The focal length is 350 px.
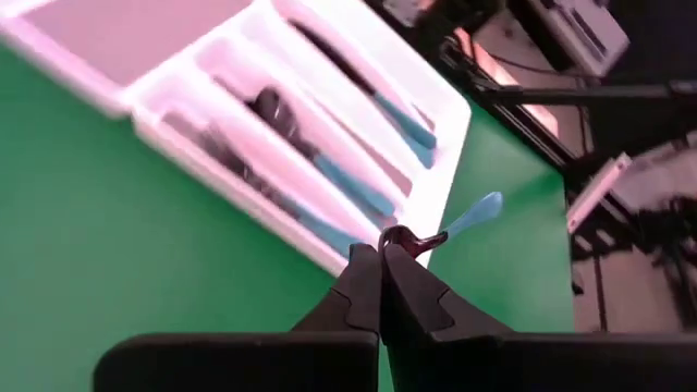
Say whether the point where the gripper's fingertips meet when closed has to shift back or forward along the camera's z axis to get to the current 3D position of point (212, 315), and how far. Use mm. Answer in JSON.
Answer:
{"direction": "forward", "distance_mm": 143}

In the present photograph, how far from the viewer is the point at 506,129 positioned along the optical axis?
0.594 metres

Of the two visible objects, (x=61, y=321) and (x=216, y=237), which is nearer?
(x=61, y=321)

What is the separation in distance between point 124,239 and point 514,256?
439 millimetres

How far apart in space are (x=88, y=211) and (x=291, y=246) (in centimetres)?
14.7

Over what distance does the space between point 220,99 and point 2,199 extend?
6.13 inches

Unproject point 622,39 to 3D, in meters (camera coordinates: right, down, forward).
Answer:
(0.776, -0.458, 0.999)

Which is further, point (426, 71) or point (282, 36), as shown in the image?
point (426, 71)

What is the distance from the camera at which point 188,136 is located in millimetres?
284

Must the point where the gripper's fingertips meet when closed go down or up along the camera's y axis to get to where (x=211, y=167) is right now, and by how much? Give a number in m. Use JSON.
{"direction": "up", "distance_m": 0.043}

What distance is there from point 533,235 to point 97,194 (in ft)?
1.702

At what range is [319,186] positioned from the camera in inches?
13.04

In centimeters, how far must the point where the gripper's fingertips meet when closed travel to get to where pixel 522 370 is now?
7.4

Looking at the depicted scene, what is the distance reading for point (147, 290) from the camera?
23.6 cm

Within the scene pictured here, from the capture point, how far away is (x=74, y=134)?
0.249 m

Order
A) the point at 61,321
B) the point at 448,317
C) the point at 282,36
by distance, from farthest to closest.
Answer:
the point at 282,36, the point at 61,321, the point at 448,317

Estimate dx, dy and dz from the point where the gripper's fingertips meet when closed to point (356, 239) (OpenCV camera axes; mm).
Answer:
(-5, 19, 228)

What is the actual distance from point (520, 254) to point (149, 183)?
44.3 cm

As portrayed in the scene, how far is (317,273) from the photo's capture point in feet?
1.010

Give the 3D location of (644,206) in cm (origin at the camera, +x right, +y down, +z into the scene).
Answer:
(63.0, 1.5, 75.0)

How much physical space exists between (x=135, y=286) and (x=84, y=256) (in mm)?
37

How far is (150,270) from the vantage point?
0.794 feet

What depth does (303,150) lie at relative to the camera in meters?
0.344

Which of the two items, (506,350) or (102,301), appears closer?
(506,350)

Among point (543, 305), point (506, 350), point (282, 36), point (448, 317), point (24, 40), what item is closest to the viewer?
point (506, 350)

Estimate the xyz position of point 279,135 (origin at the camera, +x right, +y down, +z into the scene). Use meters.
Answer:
(-0.067, -0.059, 0.326)

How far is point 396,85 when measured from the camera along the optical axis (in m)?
0.433
